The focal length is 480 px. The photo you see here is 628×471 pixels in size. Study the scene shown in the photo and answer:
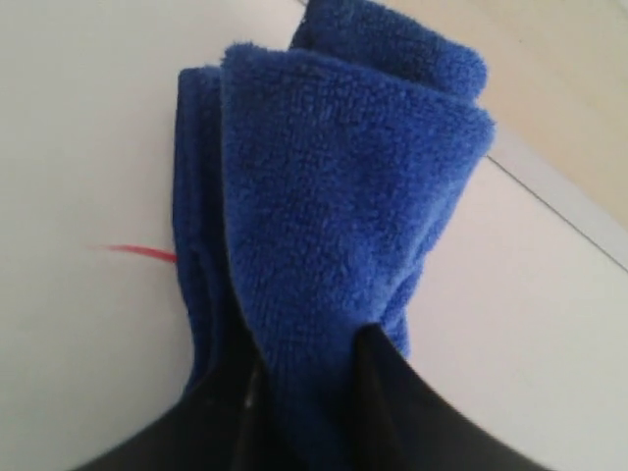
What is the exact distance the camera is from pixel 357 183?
88 millimetres

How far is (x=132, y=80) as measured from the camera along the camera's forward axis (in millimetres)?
136

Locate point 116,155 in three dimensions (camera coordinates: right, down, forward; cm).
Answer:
(-5.3, -1.6, 13.1)

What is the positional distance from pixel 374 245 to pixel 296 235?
0.01m

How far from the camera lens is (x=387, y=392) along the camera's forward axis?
7.4cm

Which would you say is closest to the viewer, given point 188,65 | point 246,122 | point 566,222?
point 246,122

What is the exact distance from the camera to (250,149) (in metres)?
0.09

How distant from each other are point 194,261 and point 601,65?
0.19m

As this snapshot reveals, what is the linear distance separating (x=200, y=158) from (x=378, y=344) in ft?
0.18

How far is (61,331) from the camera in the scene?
0.397 feet

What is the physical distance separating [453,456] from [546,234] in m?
0.14

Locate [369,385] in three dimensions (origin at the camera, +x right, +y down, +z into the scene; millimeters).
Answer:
(9, 28, 81)

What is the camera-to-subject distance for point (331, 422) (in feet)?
0.31

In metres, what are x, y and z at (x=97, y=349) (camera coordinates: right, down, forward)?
(-0.054, 0.034, 0.123)

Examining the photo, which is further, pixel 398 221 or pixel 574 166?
pixel 574 166

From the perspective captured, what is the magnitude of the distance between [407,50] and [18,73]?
0.10m

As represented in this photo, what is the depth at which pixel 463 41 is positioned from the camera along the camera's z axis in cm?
18.0

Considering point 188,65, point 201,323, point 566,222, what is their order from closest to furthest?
point 201,323
point 188,65
point 566,222

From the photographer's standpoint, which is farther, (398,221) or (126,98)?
(126,98)

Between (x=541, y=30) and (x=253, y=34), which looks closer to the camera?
(x=253, y=34)

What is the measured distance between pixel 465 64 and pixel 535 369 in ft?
0.39

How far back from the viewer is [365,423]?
83mm

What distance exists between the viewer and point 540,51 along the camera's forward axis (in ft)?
0.64
